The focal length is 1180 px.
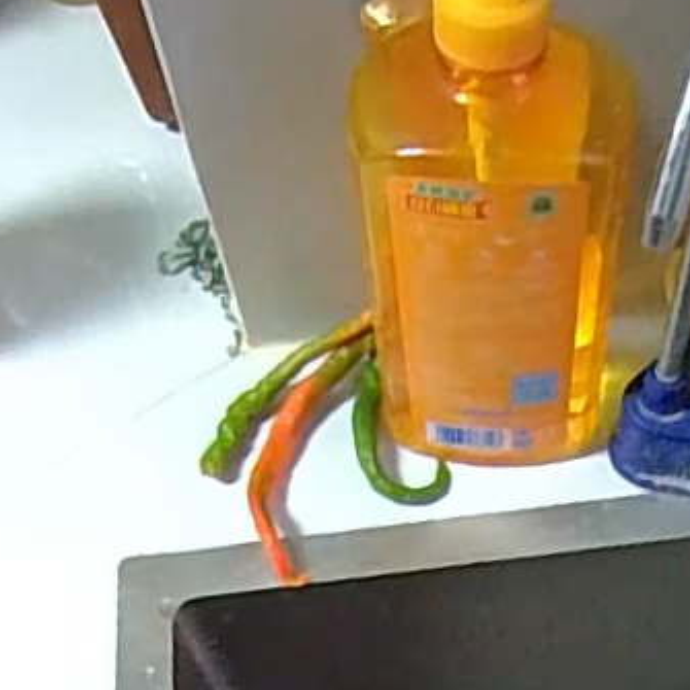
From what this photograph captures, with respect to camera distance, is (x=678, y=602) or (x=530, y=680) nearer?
(x=678, y=602)

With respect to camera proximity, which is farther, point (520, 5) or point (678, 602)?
point (678, 602)

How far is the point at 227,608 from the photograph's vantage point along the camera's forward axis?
19.75 inches

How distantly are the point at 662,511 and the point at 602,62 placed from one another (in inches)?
7.56

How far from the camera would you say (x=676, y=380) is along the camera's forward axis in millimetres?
461

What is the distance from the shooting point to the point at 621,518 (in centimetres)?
49.7

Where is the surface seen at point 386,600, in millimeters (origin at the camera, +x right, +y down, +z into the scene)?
(18, 112, 509)

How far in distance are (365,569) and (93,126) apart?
28.7 cm

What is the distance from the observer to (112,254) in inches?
24.13

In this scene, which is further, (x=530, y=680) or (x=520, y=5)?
(x=530, y=680)

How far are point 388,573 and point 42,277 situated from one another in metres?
0.247

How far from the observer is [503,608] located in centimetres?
52.2

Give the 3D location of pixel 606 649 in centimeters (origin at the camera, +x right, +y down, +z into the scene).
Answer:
(13.1, 15.2, 56.8)

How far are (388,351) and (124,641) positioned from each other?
0.603ft

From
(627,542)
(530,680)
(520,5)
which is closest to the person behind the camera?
(520,5)

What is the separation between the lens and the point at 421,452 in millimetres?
517

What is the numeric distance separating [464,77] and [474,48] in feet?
0.042

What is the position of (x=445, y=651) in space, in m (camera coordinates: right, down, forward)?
(0.049, 0.149, 0.562)

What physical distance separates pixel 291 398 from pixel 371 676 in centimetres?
14.9

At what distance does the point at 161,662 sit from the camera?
0.476 metres

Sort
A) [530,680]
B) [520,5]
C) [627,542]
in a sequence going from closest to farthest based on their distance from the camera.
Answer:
1. [520,5]
2. [627,542]
3. [530,680]

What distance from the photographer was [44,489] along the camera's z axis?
21.23 inches

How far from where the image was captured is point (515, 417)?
1.590ft
